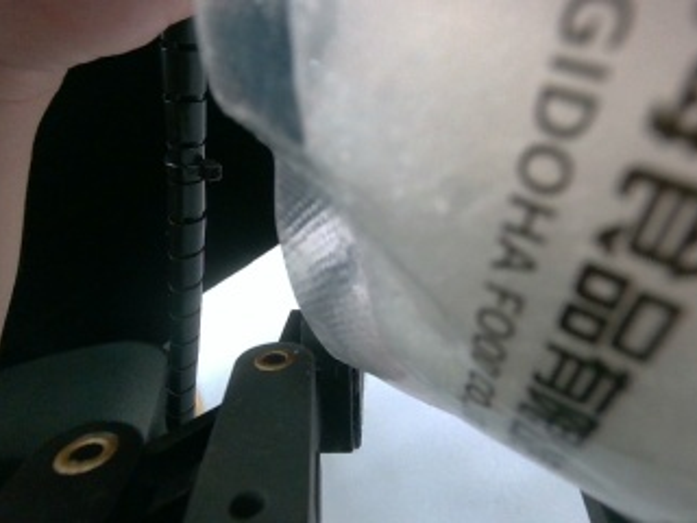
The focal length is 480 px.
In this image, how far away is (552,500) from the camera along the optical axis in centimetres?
18.2

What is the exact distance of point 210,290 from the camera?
1.209 ft

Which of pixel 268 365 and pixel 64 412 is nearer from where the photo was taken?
pixel 268 365

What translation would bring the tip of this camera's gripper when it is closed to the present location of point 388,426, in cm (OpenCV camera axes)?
(0.2, 7.5, 12.4)

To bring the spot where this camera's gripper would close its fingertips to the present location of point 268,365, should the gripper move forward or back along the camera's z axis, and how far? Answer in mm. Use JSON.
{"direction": "back", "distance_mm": 28}

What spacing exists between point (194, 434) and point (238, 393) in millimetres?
12

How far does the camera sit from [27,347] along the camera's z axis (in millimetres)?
266

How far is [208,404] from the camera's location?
0.963ft

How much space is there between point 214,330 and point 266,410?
27.9 cm

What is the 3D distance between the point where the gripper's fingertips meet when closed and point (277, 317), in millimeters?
220

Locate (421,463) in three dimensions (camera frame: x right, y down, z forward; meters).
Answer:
(0.034, 0.093, 0.215)

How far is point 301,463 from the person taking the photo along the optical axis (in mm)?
62

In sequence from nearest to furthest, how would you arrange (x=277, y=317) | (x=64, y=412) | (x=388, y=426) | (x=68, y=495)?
(x=68, y=495), (x=64, y=412), (x=388, y=426), (x=277, y=317)

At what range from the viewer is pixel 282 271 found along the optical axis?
1.142ft

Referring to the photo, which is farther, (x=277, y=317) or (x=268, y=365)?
(x=277, y=317)

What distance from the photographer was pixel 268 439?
0.07m

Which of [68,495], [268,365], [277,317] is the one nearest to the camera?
[68,495]

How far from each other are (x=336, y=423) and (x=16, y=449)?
0.543 feet

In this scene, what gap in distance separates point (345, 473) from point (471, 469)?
6.1cm

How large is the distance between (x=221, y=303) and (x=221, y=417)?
0.29 metres

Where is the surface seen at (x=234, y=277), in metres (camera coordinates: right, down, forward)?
(-0.085, 0.012, 0.368)

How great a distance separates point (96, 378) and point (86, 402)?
0.01 meters

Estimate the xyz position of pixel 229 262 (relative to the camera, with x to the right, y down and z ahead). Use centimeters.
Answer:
(-9.0, 0.1, 37.5)

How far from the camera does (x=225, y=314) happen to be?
13.50 inches

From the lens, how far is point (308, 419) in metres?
0.07

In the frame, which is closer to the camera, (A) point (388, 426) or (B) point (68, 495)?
(B) point (68, 495)
